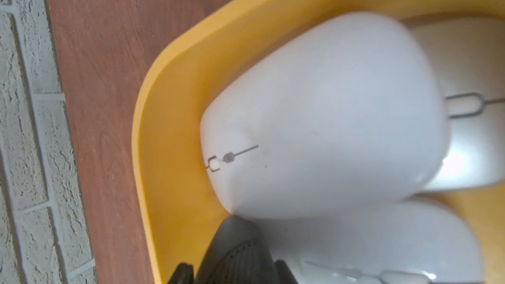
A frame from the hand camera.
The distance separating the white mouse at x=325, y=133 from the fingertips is 0.061 m.
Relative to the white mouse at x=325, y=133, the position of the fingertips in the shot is lower.
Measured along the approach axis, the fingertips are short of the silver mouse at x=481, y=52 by 0.018 m.
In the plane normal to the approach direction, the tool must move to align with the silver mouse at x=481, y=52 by 0.080 m to the right and 0.075 m up.
